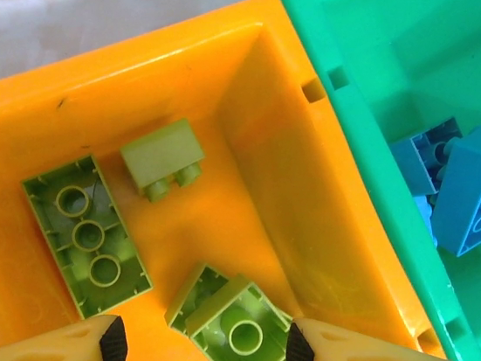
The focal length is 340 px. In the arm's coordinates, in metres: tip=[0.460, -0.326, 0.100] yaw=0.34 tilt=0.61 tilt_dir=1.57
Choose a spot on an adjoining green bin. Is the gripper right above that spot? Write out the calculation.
Adjoining green bin: pixel (367, 48)
Spot straight below the gripper: (174, 300)
Gap right in the image ≈ 0.109 m
Gap up in the image ≈ 0.137 m
Image right, in the arm's axes = (cos(yaw), sin(yaw)) = (cos(0.34), sin(0.34)) = (0.943, 0.333)
Image up, in the arm's axes = (-sin(yaw), cos(yaw)) = (-0.333, 0.943)
Move = gap right × image right + gap up × image up = 0.109 × (0.943, 0.333) + 0.137 × (-0.333, 0.943) = (0.057, 0.165) m
New position = tip + move = (0.460, -0.326) + (0.057, 0.165) = (0.517, -0.161) m
Distance to move = √(0.057² + 0.165²) = 0.175 m
Lined up (within 0.02 m)? 0.175 ≥ 0.02, so no
